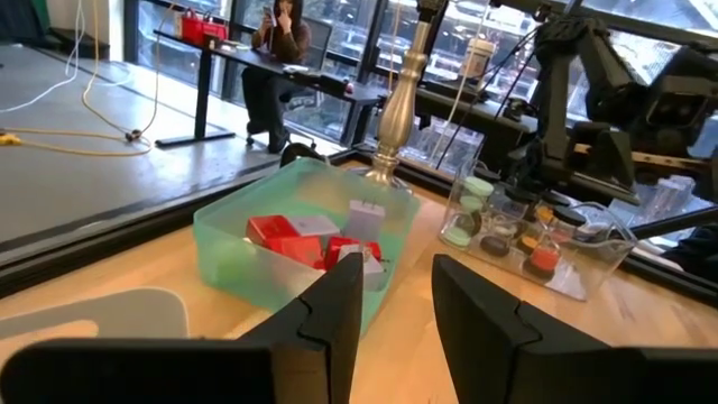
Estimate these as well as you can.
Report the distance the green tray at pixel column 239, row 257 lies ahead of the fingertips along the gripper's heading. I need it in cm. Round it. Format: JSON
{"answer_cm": 18}
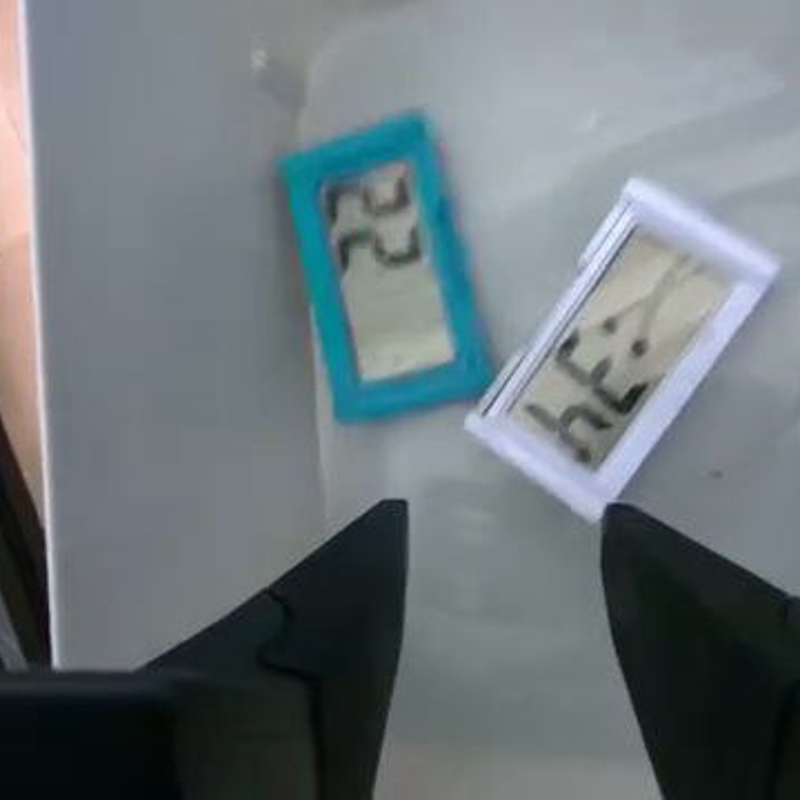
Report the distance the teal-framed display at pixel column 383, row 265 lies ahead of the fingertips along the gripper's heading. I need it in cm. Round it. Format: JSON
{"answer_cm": 6}
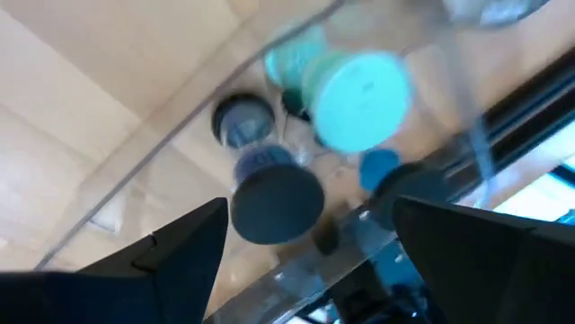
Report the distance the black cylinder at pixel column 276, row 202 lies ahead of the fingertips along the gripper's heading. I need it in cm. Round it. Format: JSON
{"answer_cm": 3}
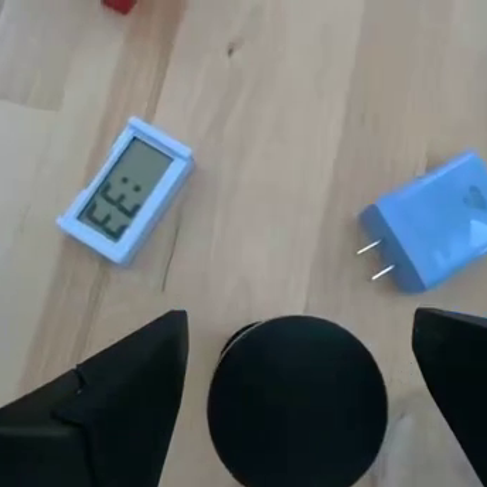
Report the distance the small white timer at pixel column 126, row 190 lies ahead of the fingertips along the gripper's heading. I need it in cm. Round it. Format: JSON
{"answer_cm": 11}
